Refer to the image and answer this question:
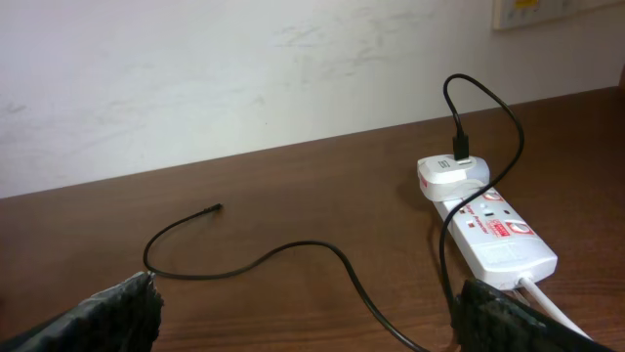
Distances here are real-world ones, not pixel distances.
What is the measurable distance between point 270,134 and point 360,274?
0.376 meters

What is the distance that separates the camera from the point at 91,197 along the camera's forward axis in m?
0.599

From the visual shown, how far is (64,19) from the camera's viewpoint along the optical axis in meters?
0.516

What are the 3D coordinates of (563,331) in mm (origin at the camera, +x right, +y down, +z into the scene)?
(50, 31, 61)

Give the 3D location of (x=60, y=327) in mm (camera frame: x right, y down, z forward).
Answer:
(-49, 30, 61)

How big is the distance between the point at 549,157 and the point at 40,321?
0.654 m

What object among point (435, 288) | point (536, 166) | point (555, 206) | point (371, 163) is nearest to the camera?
point (435, 288)

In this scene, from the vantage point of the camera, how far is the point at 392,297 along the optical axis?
286 mm

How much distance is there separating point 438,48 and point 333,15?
0.630ft

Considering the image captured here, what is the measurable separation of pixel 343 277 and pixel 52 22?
0.613m

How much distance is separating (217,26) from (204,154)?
24.3cm

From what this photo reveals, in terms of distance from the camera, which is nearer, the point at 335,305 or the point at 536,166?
the point at 335,305

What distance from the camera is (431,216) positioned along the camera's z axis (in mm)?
370

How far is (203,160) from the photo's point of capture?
0.644 m

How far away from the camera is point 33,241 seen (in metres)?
0.497

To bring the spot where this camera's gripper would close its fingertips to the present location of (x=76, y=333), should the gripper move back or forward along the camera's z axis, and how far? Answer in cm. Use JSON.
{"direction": "back", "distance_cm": 3.2}

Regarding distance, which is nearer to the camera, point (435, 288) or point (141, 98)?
point (435, 288)

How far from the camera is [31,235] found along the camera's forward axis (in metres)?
0.514

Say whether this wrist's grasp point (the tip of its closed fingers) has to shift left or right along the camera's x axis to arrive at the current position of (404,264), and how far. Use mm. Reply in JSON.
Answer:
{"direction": "right", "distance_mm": 95}

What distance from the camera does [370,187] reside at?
0.447 meters

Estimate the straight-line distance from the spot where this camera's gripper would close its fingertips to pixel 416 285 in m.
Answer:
0.232

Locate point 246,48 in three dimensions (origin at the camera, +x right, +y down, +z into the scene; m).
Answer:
(-0.108, -0.217, 0.541)

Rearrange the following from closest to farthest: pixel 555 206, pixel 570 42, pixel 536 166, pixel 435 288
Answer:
pixel 435 288 < pixel 555 206 < pixel 536 166 < pixel 570 42

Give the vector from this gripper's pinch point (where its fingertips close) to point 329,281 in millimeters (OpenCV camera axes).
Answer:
(20, 70, 221)

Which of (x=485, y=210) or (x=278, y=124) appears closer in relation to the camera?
(x=485, y=210)

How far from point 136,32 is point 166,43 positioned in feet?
0.165

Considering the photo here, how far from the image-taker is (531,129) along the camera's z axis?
1.657 feet
